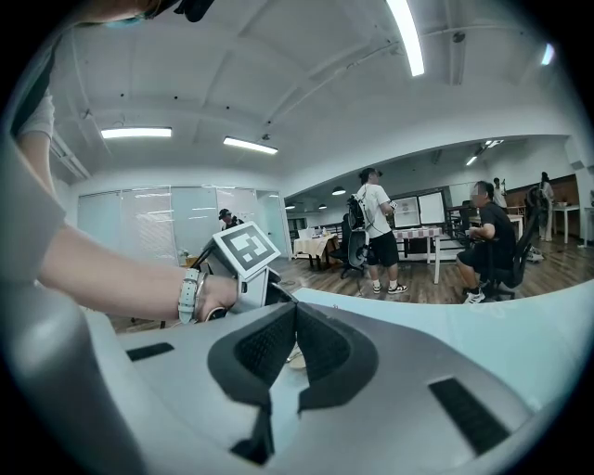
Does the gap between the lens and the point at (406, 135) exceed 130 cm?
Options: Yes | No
Yes
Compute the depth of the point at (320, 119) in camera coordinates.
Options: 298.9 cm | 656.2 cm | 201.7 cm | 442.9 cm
298.9 cm
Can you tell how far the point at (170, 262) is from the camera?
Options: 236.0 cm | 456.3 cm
236.0 cm
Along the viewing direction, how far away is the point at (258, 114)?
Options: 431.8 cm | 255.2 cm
255.2 cm
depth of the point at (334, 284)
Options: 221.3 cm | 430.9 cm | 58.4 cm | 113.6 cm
221.3 cm
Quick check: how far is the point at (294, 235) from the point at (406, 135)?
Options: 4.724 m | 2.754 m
4.724 m
